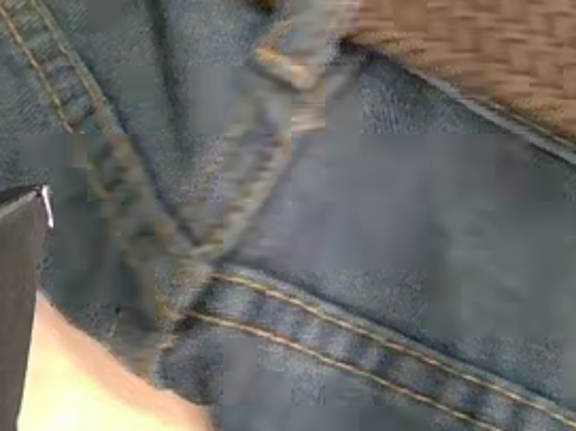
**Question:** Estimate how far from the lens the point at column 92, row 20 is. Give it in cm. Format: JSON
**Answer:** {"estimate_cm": 17.6}

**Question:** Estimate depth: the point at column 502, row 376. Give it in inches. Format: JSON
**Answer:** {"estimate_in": 6.3}

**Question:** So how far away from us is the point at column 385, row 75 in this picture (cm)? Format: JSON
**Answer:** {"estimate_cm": 16.8}

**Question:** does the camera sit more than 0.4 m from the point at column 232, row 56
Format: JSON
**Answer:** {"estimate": false}

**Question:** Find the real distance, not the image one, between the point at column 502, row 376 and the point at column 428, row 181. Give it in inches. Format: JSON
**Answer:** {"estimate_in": 1.6}

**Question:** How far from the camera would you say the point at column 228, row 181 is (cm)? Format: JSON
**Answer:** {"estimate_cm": 17.1}

